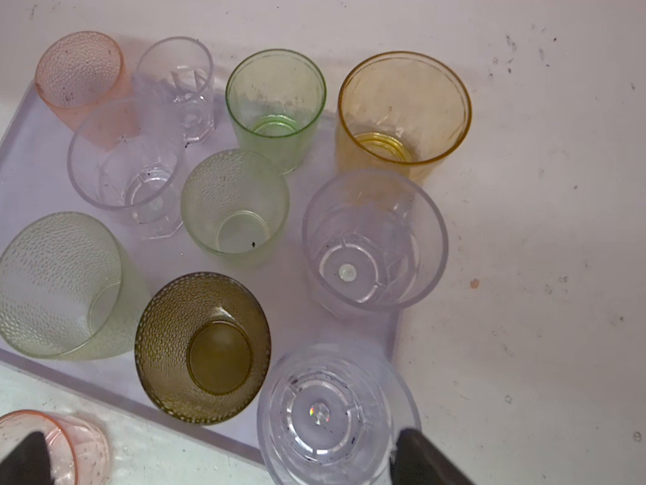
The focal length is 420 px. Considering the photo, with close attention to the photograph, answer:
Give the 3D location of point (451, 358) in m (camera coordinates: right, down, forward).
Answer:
(0.087, 0.078, 0.344)

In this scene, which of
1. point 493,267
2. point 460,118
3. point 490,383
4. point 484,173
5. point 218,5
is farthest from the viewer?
point 218,5

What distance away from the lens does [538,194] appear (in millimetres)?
393

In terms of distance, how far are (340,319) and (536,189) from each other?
192mm

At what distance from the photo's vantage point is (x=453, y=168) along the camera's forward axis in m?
0.391

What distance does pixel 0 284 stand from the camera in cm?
20.3

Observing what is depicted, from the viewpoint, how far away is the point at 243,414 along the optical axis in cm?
30.7

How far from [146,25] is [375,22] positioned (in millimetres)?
237

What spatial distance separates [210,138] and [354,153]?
0.498ft

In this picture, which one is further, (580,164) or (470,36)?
(470,36)

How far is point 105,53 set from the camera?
302mm

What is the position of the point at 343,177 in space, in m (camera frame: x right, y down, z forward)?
(0.010, -0.039, 0.274)

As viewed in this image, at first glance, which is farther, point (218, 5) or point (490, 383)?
point (218, 5)

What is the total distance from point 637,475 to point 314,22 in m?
0.412

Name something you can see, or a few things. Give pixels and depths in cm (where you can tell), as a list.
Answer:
- olive-brown tumbler (203, 348): 31.2 cm
- corner glass (336, 431)
- clear faceted tumbler (123, 159)

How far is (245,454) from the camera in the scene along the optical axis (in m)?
0.301

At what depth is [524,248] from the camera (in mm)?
377

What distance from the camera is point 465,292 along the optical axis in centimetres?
36.0
